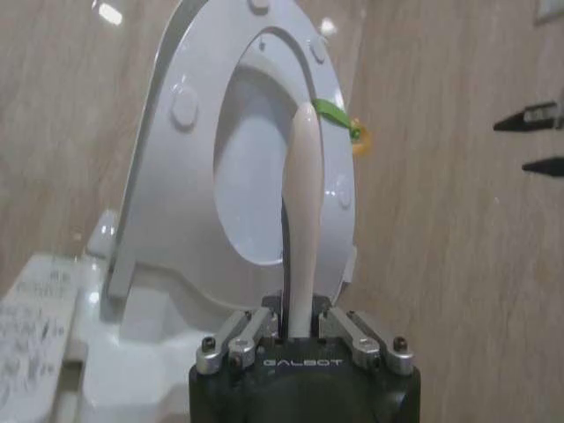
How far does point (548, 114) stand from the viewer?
32.2cm

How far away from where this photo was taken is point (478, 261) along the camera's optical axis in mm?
649

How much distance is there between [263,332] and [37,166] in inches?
28.30

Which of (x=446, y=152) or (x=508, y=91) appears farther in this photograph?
(x=446, y=152)

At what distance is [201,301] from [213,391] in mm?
357

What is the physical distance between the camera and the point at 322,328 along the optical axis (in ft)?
0.53

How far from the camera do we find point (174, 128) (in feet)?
1.26

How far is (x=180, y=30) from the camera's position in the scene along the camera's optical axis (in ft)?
1.40

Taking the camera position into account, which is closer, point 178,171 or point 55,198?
point 178,171

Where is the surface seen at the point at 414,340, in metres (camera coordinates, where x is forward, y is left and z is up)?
(0.736, -0.331, -0.242)

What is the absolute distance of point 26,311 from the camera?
303 millimetres

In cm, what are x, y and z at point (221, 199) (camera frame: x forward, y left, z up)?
(51.0, 11.4, 2.0)

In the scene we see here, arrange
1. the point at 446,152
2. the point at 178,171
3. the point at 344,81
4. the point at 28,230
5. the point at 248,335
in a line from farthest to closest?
the point at 344,81 → the point at 446,152 → the point at 28,230 → the point at 178,171 → the point at 248,335

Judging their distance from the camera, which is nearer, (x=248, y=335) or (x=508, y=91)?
(x=248, y=335)

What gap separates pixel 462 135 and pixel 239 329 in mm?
781

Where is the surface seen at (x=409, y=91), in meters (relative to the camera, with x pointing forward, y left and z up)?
(0.895, -0.385, 0.290)

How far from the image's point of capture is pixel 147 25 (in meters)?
0.74

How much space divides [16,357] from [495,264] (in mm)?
784

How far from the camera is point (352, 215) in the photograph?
54.2 cm

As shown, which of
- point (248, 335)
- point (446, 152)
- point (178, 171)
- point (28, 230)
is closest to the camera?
point (248, 335)

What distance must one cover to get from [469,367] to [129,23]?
1008mm

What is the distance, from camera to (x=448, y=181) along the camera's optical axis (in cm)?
73.6

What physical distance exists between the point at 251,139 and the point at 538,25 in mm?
677
